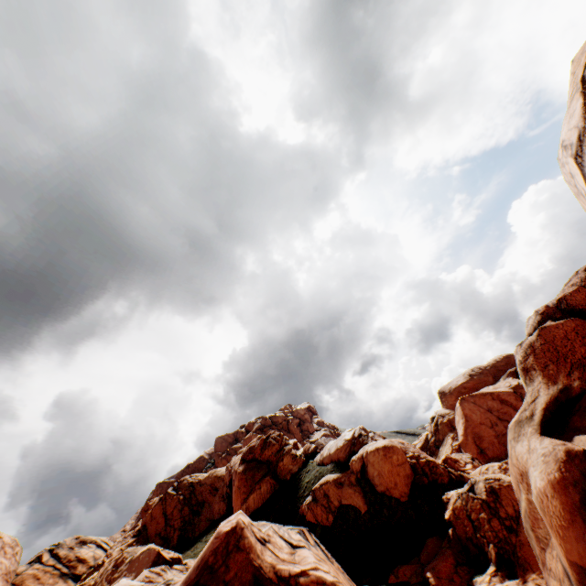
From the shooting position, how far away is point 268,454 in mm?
47125

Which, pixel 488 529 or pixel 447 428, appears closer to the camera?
pixel 488 529

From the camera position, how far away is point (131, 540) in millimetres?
55594

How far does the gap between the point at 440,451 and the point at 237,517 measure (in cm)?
6501

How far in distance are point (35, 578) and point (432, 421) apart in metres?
88.4

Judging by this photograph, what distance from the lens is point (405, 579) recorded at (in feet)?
72.9

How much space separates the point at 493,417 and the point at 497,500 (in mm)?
38350

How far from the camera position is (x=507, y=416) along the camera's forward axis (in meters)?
53.4

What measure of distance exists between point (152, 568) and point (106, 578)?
27.3 feet

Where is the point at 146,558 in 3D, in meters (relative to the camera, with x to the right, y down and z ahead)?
(-16.51, 30.07, 33.12)

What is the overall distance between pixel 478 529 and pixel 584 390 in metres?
18.3

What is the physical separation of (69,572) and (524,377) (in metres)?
90.4

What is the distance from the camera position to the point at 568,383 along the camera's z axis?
10.7 meters

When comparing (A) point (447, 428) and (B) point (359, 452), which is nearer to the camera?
(B) point (359, 452)

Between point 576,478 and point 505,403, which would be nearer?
point 576,478

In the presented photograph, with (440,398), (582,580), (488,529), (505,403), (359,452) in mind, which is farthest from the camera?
(440,398)

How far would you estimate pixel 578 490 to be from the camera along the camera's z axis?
683 cm

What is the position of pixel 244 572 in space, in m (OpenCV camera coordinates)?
(-1.91, 11.10, 11.62)

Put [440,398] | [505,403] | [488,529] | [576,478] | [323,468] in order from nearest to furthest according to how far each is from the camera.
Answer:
[576,478]
[488,529]
[323,468]
[505,403]
[440,398]

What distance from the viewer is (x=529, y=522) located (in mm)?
9703

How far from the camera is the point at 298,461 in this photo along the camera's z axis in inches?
1721

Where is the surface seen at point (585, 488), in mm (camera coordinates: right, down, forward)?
(6864, 4587, 6875)

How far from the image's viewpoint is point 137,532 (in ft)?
187
